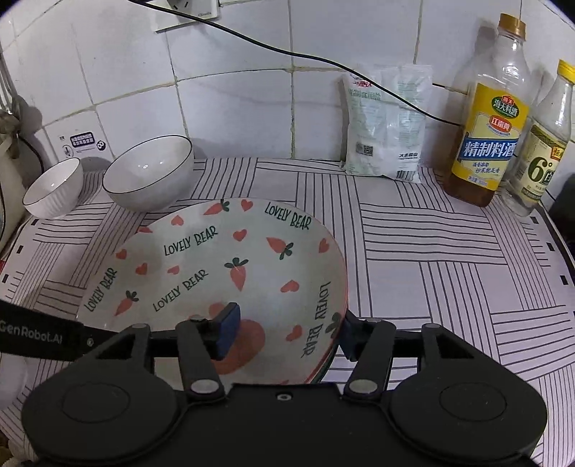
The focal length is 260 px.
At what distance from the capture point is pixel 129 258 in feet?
0.640

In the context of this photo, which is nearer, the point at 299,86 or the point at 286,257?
the point at 286,257

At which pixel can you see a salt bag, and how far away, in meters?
[388,122], 0.257 meters

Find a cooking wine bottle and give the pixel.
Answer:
(489, 119)

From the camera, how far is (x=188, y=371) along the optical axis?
0.062 metres

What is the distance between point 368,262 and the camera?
0.801 ft

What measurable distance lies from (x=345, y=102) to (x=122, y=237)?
31.9 centimetres

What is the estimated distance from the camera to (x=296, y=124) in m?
0.325

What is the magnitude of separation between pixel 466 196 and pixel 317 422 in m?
0.354

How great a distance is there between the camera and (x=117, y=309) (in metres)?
0.174

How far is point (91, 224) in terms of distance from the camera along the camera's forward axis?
11.73 inches

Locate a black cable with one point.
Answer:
[288,54]

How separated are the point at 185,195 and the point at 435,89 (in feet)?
1.138

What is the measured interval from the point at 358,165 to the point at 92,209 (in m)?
0.374

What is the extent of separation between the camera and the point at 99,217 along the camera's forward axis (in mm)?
305

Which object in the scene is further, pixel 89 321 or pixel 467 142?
pixel 467 142

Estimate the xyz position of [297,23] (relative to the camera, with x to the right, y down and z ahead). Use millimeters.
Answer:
(15, -249, 219)

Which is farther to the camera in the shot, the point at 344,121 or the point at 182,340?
the point at 344,121

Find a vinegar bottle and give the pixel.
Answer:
(543, 144)

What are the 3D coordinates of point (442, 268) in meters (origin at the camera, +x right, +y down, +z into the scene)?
(0.159, 0.019, 0.234)

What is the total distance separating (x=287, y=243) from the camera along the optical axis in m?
0.192
